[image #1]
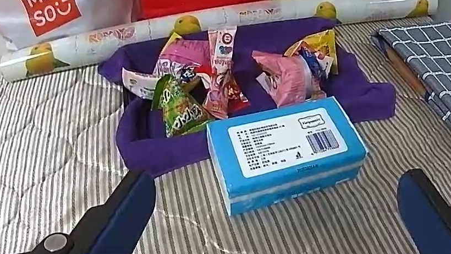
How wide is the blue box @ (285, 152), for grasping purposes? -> roughly 0.098 meters
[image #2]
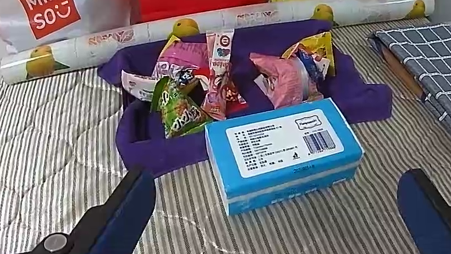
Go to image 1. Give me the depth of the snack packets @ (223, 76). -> roughly 0.411 meters
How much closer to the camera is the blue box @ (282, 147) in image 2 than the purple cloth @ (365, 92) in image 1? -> 0.106 meters
